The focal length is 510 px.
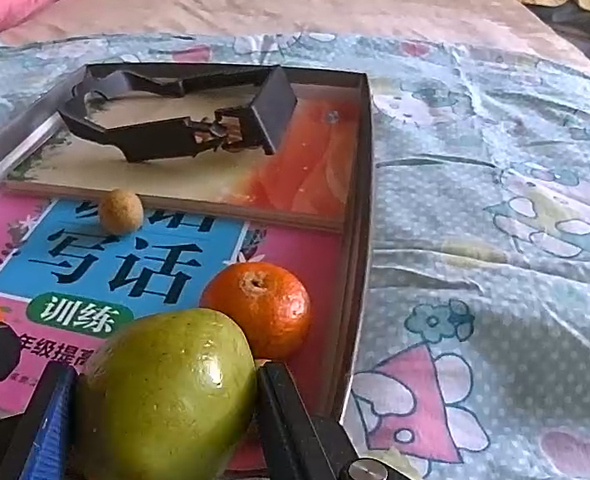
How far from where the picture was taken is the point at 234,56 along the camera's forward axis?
0.438 m

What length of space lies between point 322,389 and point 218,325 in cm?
7.8

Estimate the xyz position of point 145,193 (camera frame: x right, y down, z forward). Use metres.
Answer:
(-0.080, -0.025, 0.267)

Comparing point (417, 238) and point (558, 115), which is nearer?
point (417, 238)

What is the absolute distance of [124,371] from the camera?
101 millimetres

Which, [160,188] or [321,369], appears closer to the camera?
[321,369]

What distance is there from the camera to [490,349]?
0.669 feet

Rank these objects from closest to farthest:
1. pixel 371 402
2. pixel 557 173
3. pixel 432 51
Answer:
pixel 371 402 → pixel 557 173 → pixel 432 51

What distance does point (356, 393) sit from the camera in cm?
19.0

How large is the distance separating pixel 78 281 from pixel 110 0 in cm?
69.8

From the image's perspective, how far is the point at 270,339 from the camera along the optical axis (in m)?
0.173

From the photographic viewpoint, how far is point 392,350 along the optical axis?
20.2 cm

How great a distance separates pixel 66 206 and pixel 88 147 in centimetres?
5.5

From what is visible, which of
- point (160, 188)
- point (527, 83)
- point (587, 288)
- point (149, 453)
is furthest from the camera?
point (527, 83)

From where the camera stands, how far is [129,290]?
0.721 feet

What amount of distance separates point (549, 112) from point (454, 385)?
306 millimetres

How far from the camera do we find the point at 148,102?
14.12 inches

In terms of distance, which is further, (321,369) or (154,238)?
(154,238)

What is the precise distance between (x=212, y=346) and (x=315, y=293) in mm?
117

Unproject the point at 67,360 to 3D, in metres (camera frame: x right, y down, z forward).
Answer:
(-0.089, 0.049, 0.186)

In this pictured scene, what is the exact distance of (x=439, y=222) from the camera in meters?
0.267

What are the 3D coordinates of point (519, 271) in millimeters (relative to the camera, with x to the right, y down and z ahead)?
(109, 15, 231)

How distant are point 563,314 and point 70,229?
24.8cm
